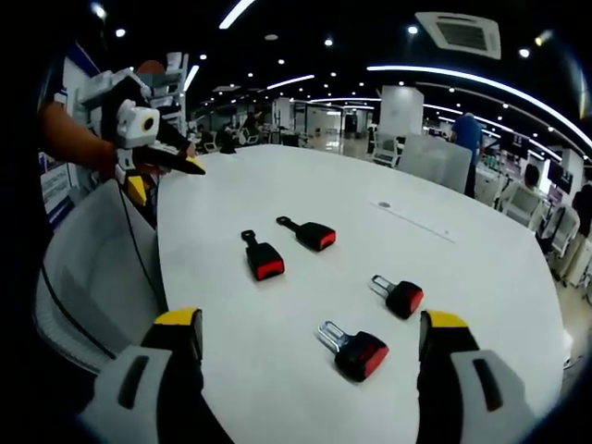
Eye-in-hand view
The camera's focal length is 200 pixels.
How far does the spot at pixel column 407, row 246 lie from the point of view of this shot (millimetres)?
386
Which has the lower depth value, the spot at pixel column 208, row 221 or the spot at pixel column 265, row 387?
spot at pixel column 265, row 387
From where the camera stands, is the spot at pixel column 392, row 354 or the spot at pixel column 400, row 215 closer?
spot at pixel column 392, row 354
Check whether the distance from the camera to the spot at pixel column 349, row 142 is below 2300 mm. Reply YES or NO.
NO
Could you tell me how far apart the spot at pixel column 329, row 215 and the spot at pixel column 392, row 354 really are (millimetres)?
367
